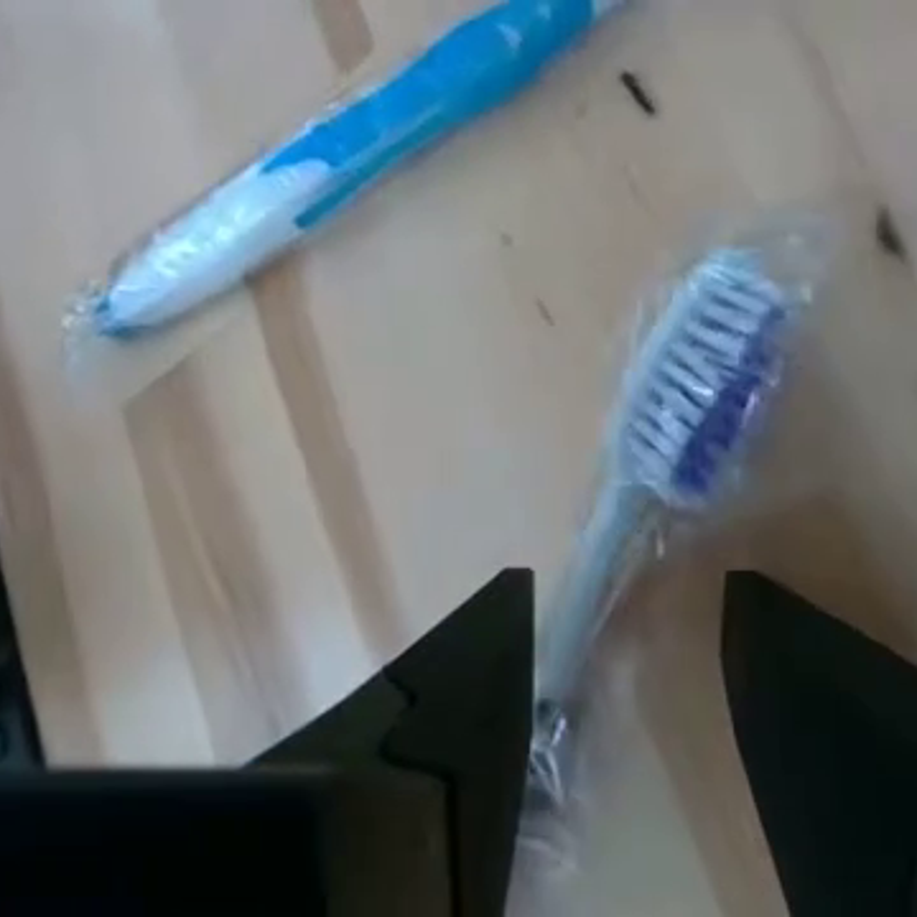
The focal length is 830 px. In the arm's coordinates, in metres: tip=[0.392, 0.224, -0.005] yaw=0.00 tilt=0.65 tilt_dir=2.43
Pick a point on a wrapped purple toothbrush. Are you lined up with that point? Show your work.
Wrapped purple toothbrush: at (683, 411)
Going straight down, the gripper lands at: (649, 596)
Offset right in the image: about 0.008 m
Offset up in the image: about 0.025 m
Image right, in the arm's axes = (cos(yaw), sin(yaw)) = (cos(0.00), sin(0.00)) = (1.000, 0.000)
Image up, in the arm's axes = (-sin(yaw), cos(yaw)) = (0.000, 1.000)
Move = offset right * image right + offset up * image up = 0.008 * (1.000, 0.000) + 0.025 * (0.000, 1.000) = (0.008, 0.025) m
New position = tip + move = (0.392, 0.224) + (0.008, 0.025) = (0.400, 0.249) m
Distance to move = sqrt(0.008^2 + 0.025^2) = 0.026 m
Lined up (within 0.02 m)? 0.026 >= 0.02, so no
